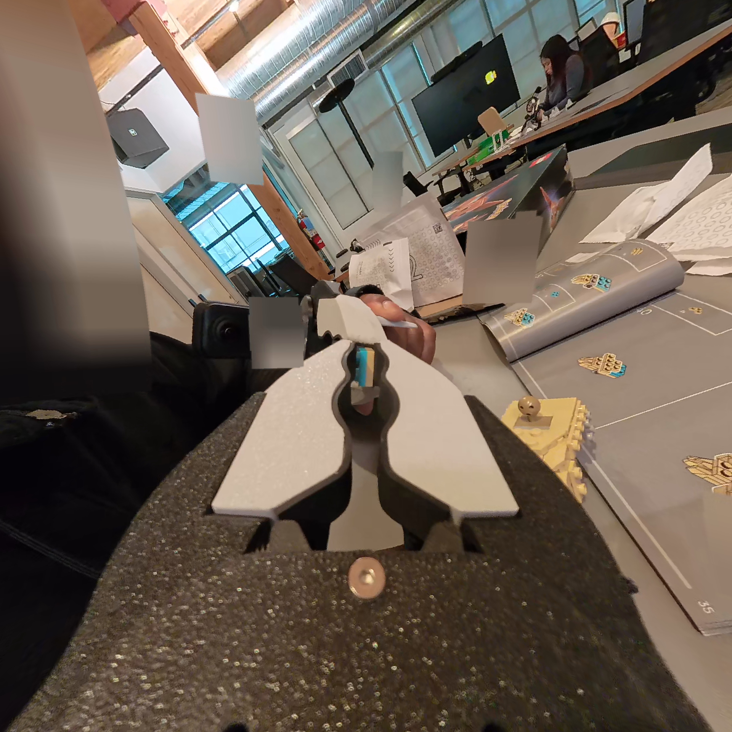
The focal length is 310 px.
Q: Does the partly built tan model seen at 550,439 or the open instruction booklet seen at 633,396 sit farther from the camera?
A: That's the open instruction booklet.
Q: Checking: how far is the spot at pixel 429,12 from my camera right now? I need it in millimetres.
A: Maybe 4653 millimetres.
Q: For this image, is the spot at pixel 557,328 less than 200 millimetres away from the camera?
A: No.
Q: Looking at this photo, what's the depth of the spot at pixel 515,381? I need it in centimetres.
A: It's 25.5 centimetres away.
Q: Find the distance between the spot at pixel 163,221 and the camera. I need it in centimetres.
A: Looks like 367.5 centimetres.
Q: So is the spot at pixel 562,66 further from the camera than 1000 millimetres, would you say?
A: Yes.
